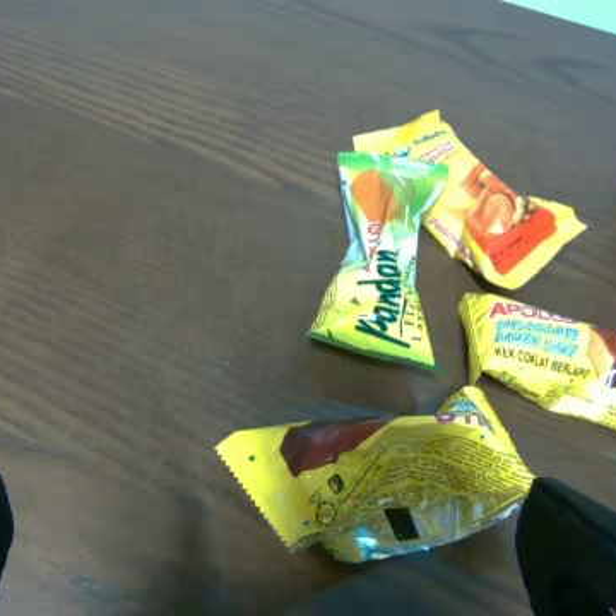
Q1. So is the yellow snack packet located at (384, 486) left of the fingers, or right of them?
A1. Right, no doubt.

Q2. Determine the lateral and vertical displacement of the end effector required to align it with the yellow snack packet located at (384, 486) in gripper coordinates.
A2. Move the gripper 4.1 centimetres to the right and 6.0 centimetres down.

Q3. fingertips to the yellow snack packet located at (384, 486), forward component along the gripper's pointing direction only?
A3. 6.7 centimetres in the pointing direction.

